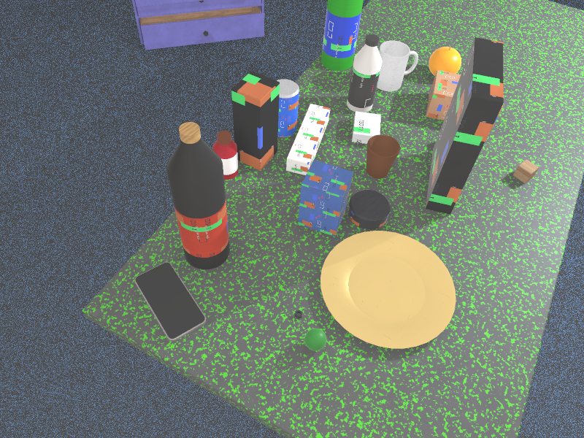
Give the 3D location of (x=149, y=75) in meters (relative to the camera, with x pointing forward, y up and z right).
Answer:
(2.631, 0.758, -0.754)

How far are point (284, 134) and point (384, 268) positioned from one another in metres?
0.410

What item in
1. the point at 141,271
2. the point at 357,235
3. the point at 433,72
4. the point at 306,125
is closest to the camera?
the point at 141,271

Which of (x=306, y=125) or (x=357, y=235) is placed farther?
(x=306, y=125)

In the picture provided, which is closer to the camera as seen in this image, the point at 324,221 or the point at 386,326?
the point at 386,326

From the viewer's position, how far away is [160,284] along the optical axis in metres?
0.909

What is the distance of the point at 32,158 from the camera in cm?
221.8

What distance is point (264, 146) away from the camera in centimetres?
107.0

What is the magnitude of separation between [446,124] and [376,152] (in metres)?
0.160

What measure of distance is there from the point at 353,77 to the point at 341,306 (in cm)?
58.0

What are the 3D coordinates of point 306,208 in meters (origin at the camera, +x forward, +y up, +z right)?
(0.972, 0.021, 0.028)

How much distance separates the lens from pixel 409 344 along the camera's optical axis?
33.61 inches

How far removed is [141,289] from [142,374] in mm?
864

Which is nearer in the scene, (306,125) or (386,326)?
(386,326)

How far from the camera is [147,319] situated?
87.3cm

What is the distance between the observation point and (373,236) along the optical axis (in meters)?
0.994

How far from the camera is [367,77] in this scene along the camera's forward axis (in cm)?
116.7

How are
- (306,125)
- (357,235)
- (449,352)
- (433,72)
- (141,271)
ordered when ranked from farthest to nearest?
1. (433,72)
2. (306,125)
3. (357,235)
4. (141,271)
5. (449,352)

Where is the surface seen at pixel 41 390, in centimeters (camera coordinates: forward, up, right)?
(159.4, -54.8, -80.3)

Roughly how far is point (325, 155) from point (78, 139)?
5.224 feet

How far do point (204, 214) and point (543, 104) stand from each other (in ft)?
3.248

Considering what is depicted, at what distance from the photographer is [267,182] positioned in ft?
3.573

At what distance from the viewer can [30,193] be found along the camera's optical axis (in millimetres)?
2093
